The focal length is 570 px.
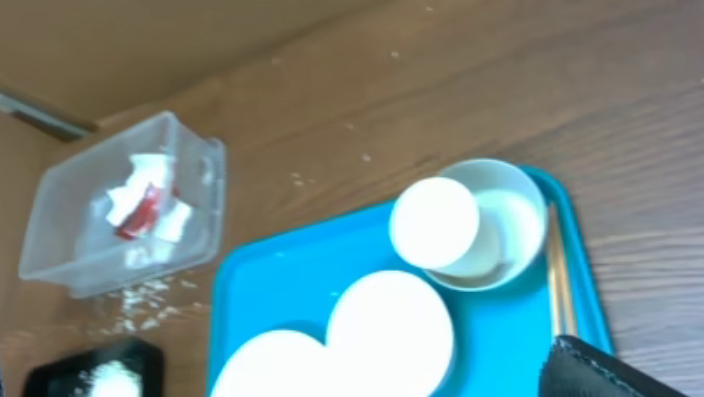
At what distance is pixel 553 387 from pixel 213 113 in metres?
0.82

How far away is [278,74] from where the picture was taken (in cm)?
81.3

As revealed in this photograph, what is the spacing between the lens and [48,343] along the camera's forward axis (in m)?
0.88

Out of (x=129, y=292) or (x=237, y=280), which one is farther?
(x=129, y=292)

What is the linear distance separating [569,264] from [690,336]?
92mm

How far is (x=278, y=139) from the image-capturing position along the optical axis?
76.2 centimetres

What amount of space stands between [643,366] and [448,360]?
13.8cm

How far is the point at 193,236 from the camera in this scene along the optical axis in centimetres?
74.1

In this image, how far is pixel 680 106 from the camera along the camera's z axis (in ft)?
1.69

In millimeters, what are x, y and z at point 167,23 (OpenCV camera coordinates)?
(-269, -255, 788)

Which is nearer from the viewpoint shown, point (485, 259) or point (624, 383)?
point (624, 383)

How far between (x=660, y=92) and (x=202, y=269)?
546 millimetres

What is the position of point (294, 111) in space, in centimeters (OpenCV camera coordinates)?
(-8.0, -11.8, 76.5)

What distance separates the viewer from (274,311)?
0.66 m

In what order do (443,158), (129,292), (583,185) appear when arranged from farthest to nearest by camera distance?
(129,292), (443,158), (583,185)

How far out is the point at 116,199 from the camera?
83.4 centimetres

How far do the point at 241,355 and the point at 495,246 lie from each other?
30.9 centimetres

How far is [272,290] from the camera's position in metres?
0.67

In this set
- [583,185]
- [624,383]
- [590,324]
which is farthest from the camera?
[583,185]

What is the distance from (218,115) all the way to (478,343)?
1.700 ft

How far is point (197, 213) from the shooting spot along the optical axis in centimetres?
74.4

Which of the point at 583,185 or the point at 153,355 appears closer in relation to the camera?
the point at 583,185

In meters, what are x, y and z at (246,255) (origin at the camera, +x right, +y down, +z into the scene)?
(-0.131, 0.070, 0.700)
